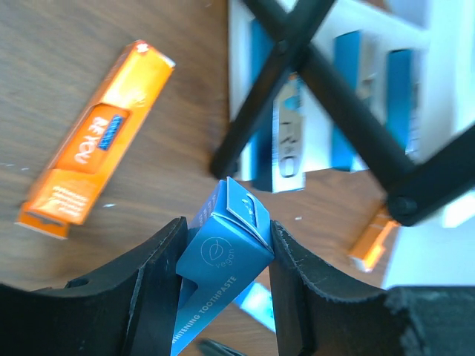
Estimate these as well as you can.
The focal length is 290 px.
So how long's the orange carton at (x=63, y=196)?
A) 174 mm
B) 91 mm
A
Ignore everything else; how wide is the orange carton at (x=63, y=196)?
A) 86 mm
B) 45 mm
B
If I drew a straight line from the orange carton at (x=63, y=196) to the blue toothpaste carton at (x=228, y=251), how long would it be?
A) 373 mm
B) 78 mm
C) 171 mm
C
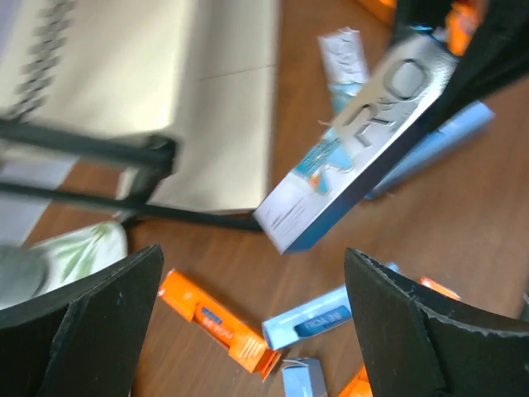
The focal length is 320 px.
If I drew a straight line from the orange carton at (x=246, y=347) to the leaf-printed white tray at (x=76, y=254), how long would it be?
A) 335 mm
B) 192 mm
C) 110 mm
A
